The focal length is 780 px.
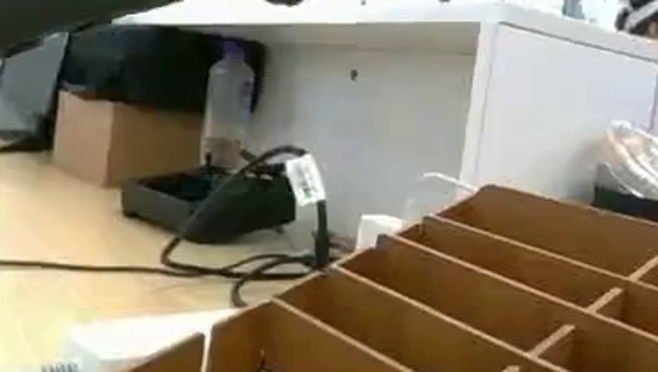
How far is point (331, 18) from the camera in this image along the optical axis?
2.326 feet

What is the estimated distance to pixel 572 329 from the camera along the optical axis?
0.244 meters

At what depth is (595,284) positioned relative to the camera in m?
0.269

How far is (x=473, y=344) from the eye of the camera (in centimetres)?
24.9

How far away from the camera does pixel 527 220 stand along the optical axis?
0.327m

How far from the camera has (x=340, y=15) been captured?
692mm

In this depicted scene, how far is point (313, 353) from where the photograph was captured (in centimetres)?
27.1

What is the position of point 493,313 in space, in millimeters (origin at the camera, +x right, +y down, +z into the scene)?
(59, 45, 274)

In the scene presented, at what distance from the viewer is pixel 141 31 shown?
1.098 metres

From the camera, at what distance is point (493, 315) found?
0.900ft
